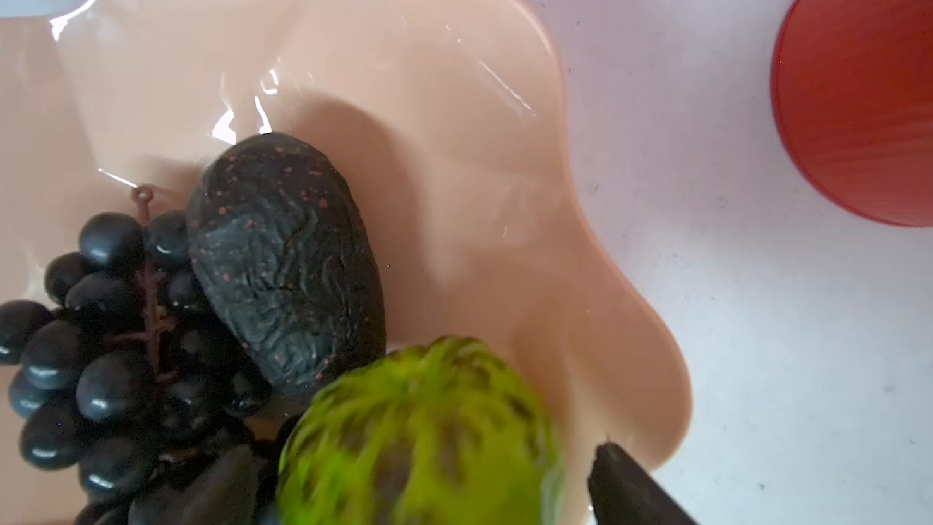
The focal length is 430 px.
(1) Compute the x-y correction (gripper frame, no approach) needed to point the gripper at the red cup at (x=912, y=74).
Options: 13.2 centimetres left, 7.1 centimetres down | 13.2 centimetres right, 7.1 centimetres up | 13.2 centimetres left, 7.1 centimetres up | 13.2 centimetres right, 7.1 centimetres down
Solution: 13.2 centimetres right, 7.1 centimetres up
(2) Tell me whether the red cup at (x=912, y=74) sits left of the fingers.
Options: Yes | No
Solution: No
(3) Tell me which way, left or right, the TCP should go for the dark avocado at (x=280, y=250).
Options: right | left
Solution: left
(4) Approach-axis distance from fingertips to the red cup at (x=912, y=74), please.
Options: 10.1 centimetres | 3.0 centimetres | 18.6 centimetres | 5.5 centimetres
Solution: 5.5 centimetres
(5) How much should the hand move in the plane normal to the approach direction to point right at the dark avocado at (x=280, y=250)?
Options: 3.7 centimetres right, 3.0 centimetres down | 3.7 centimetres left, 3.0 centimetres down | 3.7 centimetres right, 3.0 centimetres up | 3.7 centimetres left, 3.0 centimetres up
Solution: 3.7 centimetres left, 3.0 centimetres up
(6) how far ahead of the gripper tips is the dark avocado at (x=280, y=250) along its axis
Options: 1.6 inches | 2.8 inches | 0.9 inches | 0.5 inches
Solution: 1.6 inches
